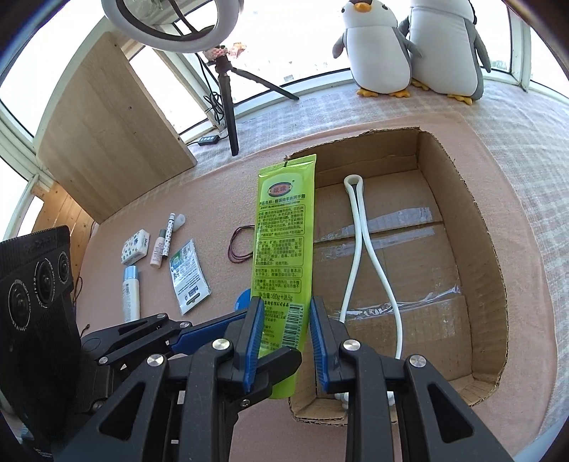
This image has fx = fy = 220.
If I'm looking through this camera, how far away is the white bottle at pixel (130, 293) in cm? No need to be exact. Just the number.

32

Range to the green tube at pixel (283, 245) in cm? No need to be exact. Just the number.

13

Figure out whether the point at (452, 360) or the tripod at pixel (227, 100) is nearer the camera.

point at (452, 360)

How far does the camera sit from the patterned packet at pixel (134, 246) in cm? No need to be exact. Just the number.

36

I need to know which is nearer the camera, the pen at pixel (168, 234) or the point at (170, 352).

point at (170, 352)

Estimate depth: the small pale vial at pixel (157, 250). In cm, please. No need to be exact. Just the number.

34

